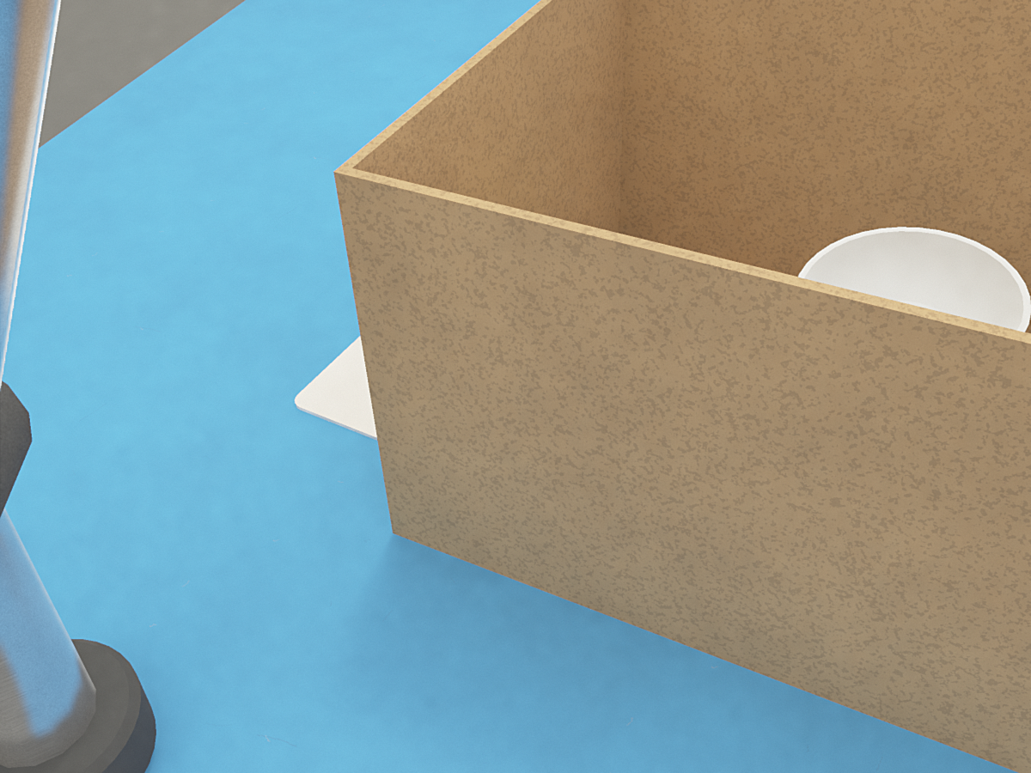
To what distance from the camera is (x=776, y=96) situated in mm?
655

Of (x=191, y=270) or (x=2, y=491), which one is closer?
(x=2, y=491)

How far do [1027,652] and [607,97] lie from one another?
0.403 metres

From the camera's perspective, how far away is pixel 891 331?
368 mm

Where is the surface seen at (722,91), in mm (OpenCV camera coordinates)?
(126, -180, 669)

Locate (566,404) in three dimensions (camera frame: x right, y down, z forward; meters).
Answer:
(0.022, 0.007, 0.464)

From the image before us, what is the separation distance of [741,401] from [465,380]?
0.128 m

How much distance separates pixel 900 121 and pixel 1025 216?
0.090 meters

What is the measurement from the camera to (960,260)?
52.0 centimetres

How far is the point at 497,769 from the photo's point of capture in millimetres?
483

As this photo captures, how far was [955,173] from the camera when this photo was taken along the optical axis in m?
0.632

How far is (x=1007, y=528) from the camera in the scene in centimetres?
39.6

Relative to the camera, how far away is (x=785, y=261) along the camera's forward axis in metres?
0.721

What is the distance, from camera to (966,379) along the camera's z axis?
1.201ft

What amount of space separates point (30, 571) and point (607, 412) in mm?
234

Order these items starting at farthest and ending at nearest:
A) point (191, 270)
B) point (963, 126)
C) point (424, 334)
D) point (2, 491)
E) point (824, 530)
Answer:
point (191, 270)
point (963, 126)
point (424, 334)
point (824, 530)
point (2, 491)

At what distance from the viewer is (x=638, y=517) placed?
0.487m

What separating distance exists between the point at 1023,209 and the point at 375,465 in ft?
1.305

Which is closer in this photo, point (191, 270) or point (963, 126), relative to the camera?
point (963, 126)

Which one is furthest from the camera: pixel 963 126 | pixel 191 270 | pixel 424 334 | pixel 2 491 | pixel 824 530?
pixel 191 270

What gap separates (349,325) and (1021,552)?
17.83 inches

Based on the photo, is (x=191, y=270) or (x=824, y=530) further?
(x=191, y=270)

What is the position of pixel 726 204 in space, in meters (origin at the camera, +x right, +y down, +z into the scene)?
(0.138, -0.119, 0.716)
